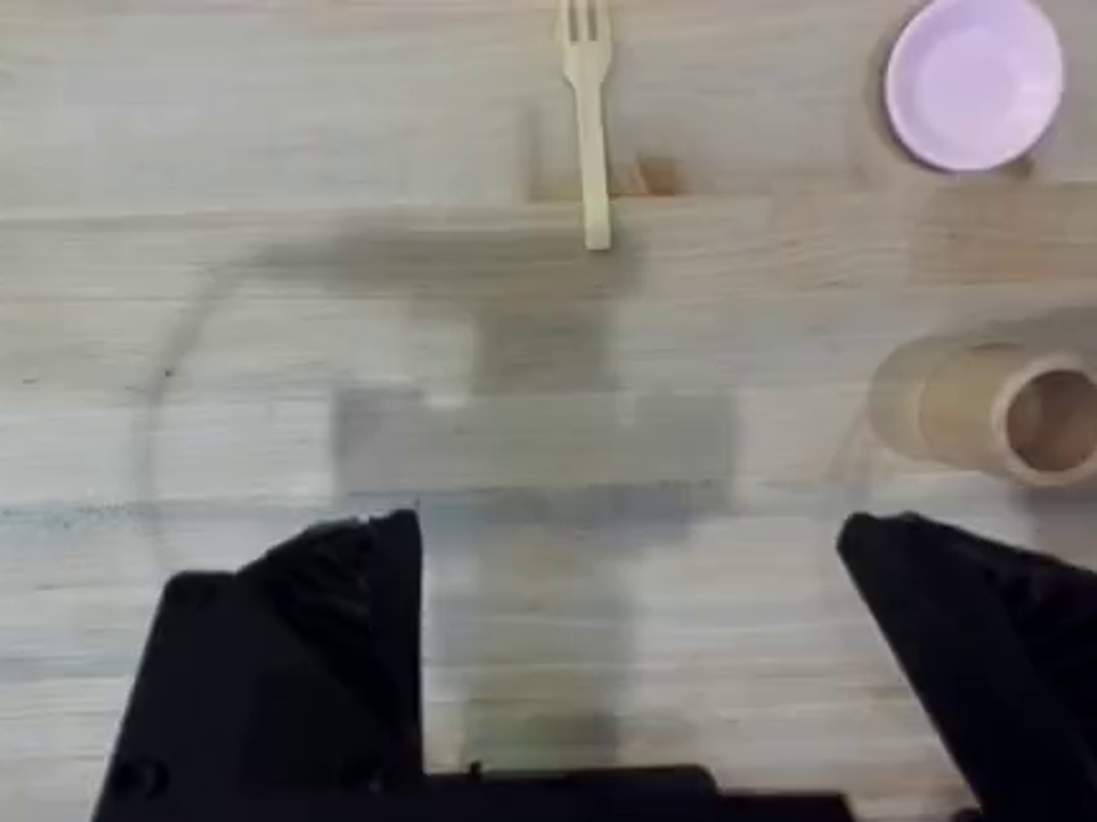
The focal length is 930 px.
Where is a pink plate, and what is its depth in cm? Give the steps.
Pixel: (976, 62)
Endpoints: (887, 85), (1062, 85)
Size in the image = 1062 - 887 = 175 px
Real size ≈ 8.0 cm
Depth = focal length × real size / size in the image = 930 × 8.0 / 175 = 42.5 cm
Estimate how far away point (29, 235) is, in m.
0.438
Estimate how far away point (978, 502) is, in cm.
45.9
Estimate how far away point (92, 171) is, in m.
0.434
